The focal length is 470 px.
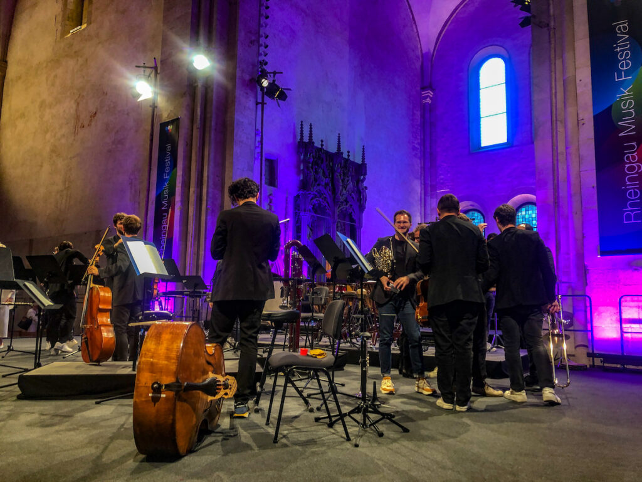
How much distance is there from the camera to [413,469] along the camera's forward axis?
2.66 metres

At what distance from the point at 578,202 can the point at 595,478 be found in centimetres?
552

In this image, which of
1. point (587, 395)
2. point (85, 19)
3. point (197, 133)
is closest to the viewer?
point (587, 395)

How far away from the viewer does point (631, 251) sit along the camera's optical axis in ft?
21.8

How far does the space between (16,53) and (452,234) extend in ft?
62.1

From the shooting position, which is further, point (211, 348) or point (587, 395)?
point (587, 395)

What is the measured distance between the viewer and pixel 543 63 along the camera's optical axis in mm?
7879

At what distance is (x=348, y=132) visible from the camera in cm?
1527

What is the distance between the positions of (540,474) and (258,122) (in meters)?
10.5

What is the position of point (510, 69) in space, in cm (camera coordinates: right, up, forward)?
(690, 623, 1714)

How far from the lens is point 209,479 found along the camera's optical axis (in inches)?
98.5

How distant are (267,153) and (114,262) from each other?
762 centimetres

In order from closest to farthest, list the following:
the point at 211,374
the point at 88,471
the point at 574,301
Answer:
the point at 88,471 < the point at 211,374 < the point at 574,301

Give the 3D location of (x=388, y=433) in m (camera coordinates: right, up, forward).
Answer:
(0.48, -1.38, 3.35)

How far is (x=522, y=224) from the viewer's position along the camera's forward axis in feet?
18.4

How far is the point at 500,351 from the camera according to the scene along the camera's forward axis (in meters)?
6.99

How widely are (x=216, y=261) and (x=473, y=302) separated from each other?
286 inches

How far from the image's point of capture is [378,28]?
17062mm

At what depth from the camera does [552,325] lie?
5.88 metres

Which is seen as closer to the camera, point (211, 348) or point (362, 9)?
point (211, 348)

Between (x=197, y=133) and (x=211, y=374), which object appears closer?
(x=211, y=374)

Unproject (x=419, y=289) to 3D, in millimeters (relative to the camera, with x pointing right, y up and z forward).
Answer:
(1023, -497, 4867)

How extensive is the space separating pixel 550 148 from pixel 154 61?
10007mm
